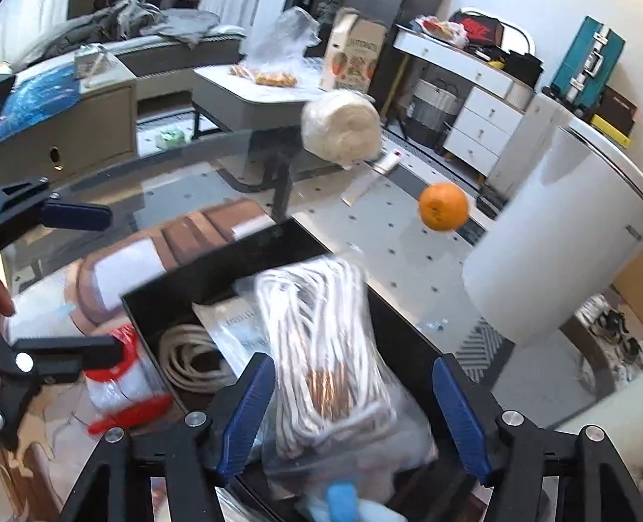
Q: Tell me which of the surface at (187, 154) and the surface at (556, 357) is more distant from the lens.
Options: the surface at (187, 154) | the surface at (556, 357)
A: the surface at (187, 154)
Q: What's the distance from my viewpoint to the surface at (131, 139)?
Options: 22.8in | 37.1in | 8.6in | 14.0in
A: 22.8in
Q: Compare the depth of the surface at (314, 94) and the surface at (187, 382); which is closer to the camera?
Options: the surface at (187, 382) | the surface at (314, 94)
A: the surface at (187, 382)
Q: In terms of distance to the camera, which is greater: the surface at (558, 370) or the surface at (481, 463)?
Options: the surface at (558, 370) | the surface at (481, 463)
A: the surface at (558, 370)
Q: Checking: how far is the surface at (558, 370) from the surface at (187, 154)?
Options: 14.1in | 21.6in
A: 21.6in
